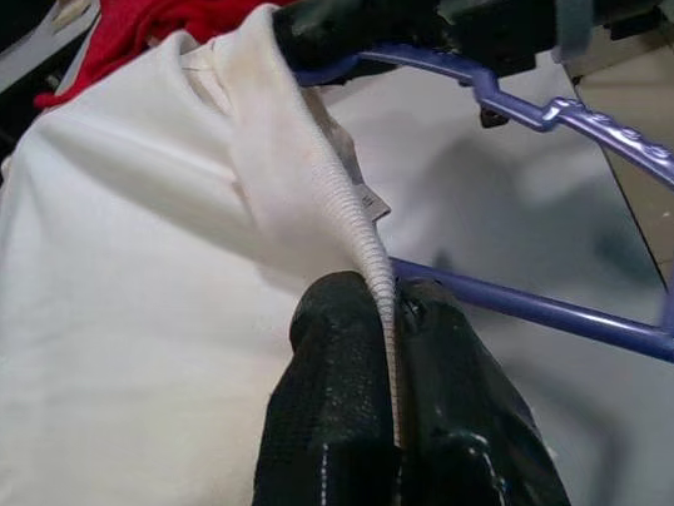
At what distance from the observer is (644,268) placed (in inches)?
8.15

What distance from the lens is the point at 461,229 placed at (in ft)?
0.86

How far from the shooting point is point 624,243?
0.22 meters

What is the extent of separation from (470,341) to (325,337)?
2.0cm

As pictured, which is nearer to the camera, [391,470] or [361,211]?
[391,470]

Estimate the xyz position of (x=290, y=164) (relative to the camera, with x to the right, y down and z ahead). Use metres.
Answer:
(-0.010, -0.019, 0.109)

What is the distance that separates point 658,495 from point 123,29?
1.852 feet

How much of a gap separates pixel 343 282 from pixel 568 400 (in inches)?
6.01

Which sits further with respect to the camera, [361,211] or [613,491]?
[613,491]

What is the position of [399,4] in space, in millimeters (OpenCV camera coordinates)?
(20, -80, 163)

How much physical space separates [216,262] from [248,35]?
7.9 cm

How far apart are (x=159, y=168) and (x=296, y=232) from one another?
0.230ft

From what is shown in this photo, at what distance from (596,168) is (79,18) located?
1.02 m

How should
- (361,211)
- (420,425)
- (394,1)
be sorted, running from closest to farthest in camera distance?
1. (420,425)
2. (361,211)
3. (394,1)

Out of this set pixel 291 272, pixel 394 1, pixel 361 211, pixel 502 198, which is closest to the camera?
pixel 361 211

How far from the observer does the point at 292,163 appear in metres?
0.11

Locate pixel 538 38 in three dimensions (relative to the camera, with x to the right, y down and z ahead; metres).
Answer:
(0.061, -0.065, 0.154)

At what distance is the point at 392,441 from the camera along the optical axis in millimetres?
62

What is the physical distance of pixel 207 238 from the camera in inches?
5.69

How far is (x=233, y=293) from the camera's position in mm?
131

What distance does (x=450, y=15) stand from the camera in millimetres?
153

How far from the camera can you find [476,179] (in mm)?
276

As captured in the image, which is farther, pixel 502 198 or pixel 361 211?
pixel 502 198
